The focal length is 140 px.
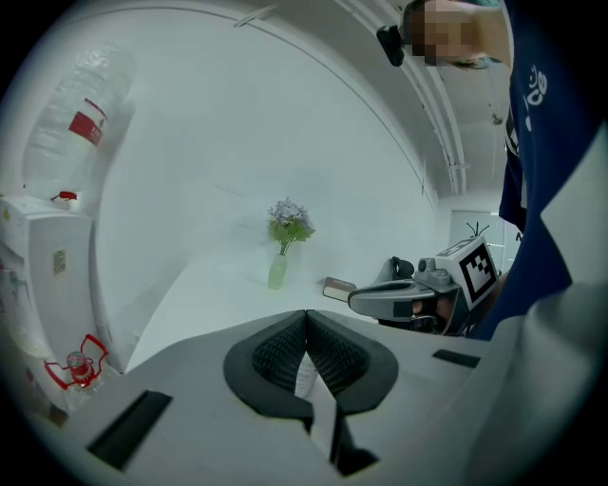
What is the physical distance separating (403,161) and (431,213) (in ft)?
4.848

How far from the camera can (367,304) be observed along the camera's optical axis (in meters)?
0.157

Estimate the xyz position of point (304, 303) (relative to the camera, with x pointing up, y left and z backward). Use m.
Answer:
(-0.208, 0.003, -0.463)

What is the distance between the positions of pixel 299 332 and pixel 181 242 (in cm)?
55.3

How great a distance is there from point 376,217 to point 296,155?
2.487 feet

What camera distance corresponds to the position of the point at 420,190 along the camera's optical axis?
65.15 inches

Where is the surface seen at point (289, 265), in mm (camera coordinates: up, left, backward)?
(-112, 76, -674)

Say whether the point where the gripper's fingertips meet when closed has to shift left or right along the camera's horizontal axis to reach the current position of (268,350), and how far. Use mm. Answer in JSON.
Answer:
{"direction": "left", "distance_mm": 27}

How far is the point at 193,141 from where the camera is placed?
388mm

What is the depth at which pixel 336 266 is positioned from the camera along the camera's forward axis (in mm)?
847

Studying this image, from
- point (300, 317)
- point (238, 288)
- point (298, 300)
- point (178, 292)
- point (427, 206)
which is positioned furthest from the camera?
point (427, 206)

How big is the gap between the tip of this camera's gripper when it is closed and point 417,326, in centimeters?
17.3

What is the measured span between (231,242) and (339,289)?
19.15 inches

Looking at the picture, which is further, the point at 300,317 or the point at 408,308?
the point at 408,308

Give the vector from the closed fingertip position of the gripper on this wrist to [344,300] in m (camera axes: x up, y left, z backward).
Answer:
(-0.197, -0.159, -0.467)

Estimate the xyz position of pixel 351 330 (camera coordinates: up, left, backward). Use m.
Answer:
(-0.050, -0.026, -0.071)

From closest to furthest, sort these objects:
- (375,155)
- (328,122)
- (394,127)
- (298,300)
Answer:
(298,300)
(328,122)
(375,155)
(394,127)

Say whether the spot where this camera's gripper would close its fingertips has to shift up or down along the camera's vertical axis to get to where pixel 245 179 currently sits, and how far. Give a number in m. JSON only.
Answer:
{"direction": "up", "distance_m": 0.299}

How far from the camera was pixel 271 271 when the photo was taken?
0.499m

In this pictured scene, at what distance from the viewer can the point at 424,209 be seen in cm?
178.3

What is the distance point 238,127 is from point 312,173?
0.393 metres

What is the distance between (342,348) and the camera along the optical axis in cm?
6.6

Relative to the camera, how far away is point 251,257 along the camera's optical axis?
0.565 m

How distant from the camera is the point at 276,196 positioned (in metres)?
0.594

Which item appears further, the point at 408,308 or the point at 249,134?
the point at 249,134

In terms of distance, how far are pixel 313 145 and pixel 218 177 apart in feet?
1.634

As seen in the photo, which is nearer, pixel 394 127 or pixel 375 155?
pixel 375 155
